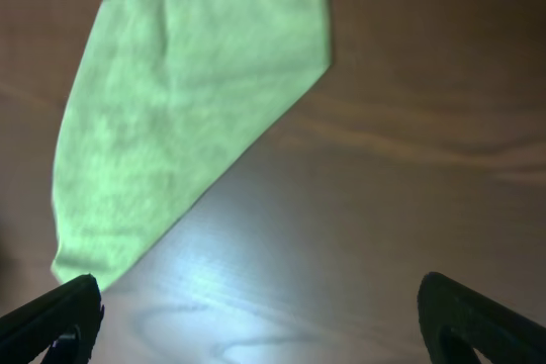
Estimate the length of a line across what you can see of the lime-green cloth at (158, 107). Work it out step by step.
Actual size ≈ 19.5 cm
Endpoints: (90, 38), (222, 171)
Apparent size = √((222 − 90)² + (171 − 38)²) = 187 px
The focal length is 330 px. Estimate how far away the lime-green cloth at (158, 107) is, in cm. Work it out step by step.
Distance from the camera = focal length × actual size / apparent size = 330 × 19.5 / 187 = 34.4 cm
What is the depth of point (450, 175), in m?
0.278
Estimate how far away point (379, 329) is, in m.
0.304
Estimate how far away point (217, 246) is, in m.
0.330
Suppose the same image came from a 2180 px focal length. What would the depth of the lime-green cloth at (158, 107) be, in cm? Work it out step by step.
Distance from the camera = focal length × actual size / apparent size = 2180 × 19.5 / 187 = 227.3 cm
